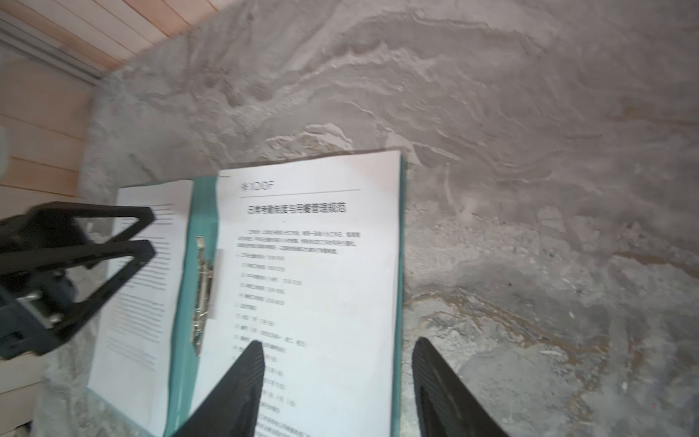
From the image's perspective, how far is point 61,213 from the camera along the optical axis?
218 millimetres

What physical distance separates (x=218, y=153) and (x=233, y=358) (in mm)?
225

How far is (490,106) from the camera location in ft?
0.582

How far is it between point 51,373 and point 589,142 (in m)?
0.826

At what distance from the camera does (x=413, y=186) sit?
0.637ft

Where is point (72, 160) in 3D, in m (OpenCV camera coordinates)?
(-0.602, -0.119, 0.565)

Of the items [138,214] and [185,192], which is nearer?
[138,214]

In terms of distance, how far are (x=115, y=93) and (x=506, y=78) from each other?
0.657m

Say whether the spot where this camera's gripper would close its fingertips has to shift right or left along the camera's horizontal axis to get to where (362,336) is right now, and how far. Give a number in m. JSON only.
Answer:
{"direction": "right", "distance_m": 0.025}

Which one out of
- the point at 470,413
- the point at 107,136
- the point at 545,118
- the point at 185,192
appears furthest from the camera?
the point at 107,136

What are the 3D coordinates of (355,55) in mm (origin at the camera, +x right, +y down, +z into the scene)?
(23, -144, 237)

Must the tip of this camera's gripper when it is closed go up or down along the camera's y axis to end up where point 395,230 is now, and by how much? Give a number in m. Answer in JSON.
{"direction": "up", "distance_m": 0.038}

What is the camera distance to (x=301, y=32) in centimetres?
27.4

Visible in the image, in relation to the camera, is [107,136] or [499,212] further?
[107,136]

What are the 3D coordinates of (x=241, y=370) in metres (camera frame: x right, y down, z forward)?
(-0.028, 0.046, 0.077)

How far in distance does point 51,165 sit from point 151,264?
443 millimetres

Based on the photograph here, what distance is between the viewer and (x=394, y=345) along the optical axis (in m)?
0.183

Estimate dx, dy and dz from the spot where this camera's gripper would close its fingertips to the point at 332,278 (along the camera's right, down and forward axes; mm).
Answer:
(1, 2, 119)

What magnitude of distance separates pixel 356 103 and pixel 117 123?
0.499m

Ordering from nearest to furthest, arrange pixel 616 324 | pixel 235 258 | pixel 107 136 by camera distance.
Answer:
pixel 616 324, pixel 235 258, pixel 107 136

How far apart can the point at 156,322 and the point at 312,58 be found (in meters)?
0.367

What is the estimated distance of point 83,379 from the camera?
401 mm

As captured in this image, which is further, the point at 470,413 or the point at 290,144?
the point at 290,144

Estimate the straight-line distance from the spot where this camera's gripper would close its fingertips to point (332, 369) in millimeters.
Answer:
129

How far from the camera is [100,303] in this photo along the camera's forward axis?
0.182 m

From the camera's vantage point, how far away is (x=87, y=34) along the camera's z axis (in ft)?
1.540

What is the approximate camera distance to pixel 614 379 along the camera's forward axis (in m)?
0.133
